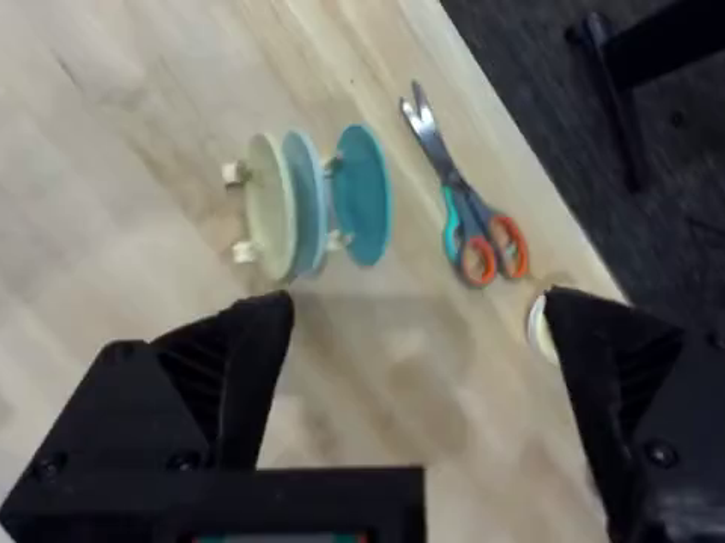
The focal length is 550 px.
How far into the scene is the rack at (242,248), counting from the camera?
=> around 19.0 in
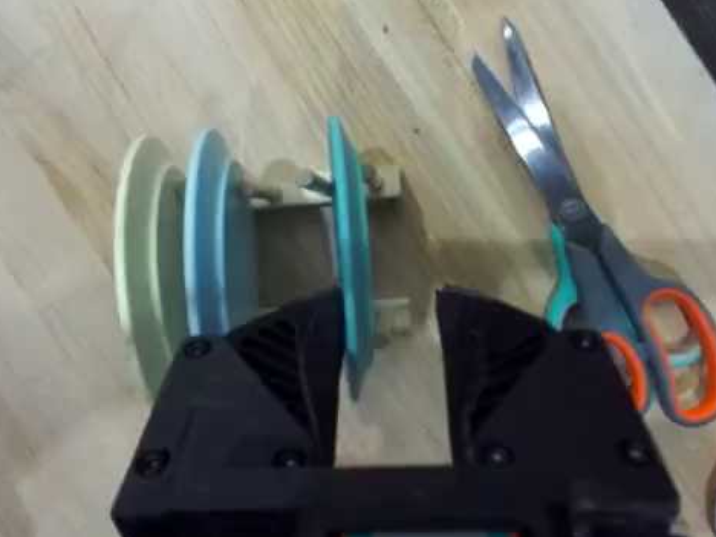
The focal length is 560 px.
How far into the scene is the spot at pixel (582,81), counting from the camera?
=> around 11.0 in
